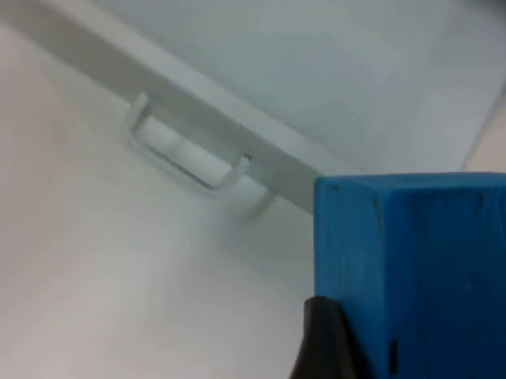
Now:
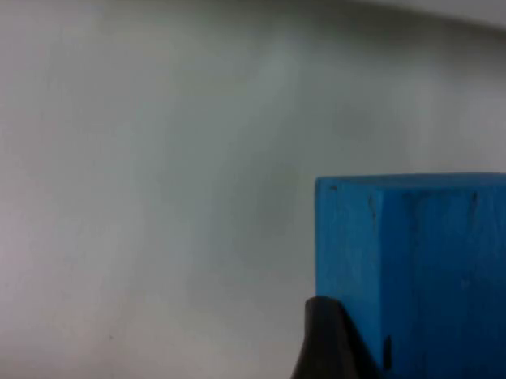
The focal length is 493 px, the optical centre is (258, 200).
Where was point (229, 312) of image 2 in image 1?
[279, 89]
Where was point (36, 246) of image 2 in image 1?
[176, 9]
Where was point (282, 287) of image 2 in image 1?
[315, 88]
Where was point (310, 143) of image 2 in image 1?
[360, 17]
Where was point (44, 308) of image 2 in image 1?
[170, 42]
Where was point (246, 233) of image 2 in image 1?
[304, 52]
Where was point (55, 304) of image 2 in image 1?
[177, 43]
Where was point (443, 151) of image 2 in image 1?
[440, 47]
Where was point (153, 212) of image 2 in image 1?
[251, 19]
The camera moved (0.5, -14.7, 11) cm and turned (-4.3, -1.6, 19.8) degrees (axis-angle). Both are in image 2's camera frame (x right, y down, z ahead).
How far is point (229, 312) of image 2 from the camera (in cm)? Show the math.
In image 1: (279, 89)
Lens distortion: small
Without the rotation = (279, 89) rotated by (4.3, 1.6, -19.8) degrees = (247, 47)
Parallax in y = 47 - 312 = -265 px
Pixels from centre = 47 - 200 = -153 px
Depth = (focal length · move down - pixels from centre · move ahead) / parallax = (493 · (-14.7) - (-153) · 11) / (-265) = (-7247.1 - (-1683)) / (-265) = -5564.1 / (-265) = 21.0 cm
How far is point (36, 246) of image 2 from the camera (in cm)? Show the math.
In image 1: (176, 9)
Lens distortion: small
Without the rotation = (176, 9) rotated by (4.3, 1.6, -19.8) degrees = (120, 5)
Parallax in y = 5 - 246 = -241 px
Pixels from centre = 5 - 200 = -195 px
Depth = (focal length · move down - pixels from centre · move ahead) / parallax = (493 · (-14.7) - (-195) · 11) / (-241) = (-7247.1 - (-2145)) / (-241) = -5102.1 / (-241) = 21.2 cm
